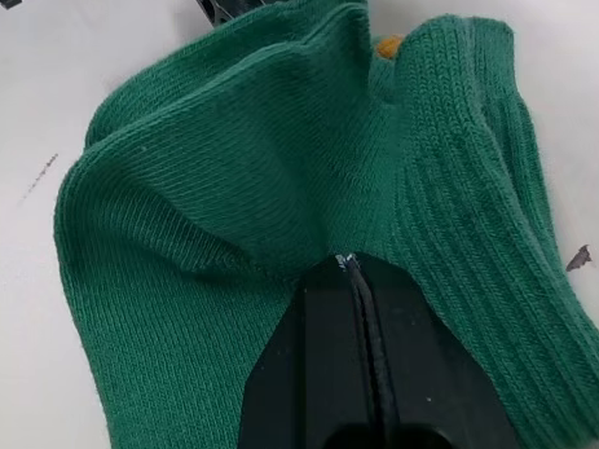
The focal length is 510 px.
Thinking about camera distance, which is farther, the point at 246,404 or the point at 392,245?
the point at 392,245

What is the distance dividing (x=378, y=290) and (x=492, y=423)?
2.2cm

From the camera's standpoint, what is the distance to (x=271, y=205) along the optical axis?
0.094 meters

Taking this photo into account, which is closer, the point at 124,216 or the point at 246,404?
the point at 246,404

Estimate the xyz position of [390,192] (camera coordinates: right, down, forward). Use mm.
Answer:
(17, -6, 96)

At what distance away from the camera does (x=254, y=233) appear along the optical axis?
93 mm

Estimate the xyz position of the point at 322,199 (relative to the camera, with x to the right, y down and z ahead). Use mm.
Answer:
(5, -5, 102)

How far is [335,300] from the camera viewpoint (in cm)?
7.4

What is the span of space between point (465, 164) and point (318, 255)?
1.31 inches

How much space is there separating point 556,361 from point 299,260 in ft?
0.156

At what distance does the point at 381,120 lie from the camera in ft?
0.339

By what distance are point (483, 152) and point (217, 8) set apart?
0.076 metres

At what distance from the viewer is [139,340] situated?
93 millimetres

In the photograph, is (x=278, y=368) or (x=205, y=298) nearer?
(x=278, y=368)

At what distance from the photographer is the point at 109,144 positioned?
0.086m

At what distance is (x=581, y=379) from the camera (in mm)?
77

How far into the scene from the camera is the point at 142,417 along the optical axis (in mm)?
88

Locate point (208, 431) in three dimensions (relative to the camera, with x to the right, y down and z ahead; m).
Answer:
(-0.015, 0.035, 0.087)

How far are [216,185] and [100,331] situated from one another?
0.035m

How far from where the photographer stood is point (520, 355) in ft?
0.258
